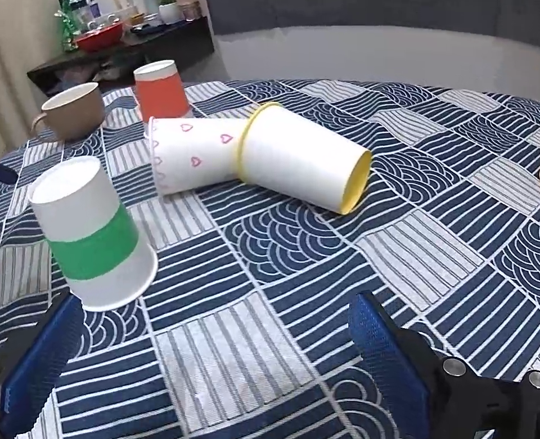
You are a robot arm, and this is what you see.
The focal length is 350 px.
- camera depth of point (392, 144): 34.8 cm.
- true distance point (405, 312) to point (142, 295): 17.6 cm.
- less depth (point (341, 49) vs point (405, 312)): Point (405, 312).
- point (459, 222) camera depth: 24.7 cm.
